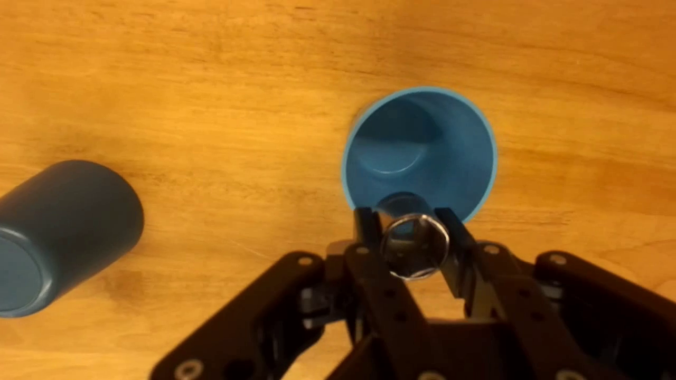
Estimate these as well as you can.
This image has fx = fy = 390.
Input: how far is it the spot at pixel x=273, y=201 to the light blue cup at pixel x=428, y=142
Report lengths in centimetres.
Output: Approximately 12 centimetres.
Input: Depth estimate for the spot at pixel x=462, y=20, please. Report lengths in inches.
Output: Approximately 10 inches.
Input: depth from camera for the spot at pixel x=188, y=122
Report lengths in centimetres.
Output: Approximately 26 centimetres.
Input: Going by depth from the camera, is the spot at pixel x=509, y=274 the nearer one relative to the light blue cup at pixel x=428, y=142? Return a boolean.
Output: True
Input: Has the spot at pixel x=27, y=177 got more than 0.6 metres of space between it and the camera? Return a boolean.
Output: False
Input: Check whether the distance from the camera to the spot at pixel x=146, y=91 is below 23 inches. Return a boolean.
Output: True
